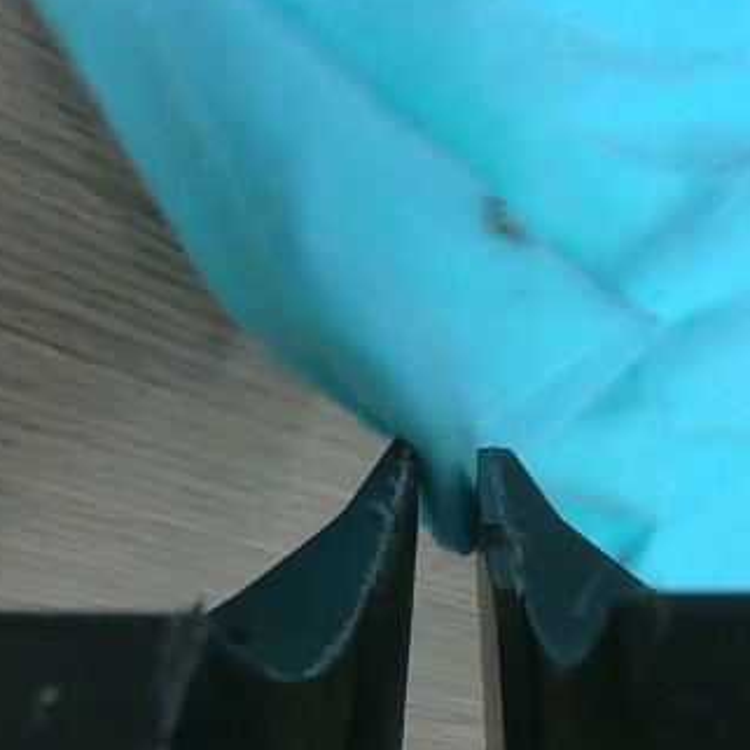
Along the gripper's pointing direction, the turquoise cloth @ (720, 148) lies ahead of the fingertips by 0.12 m.
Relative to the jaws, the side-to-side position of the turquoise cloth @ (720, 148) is 0.07 m to the right.
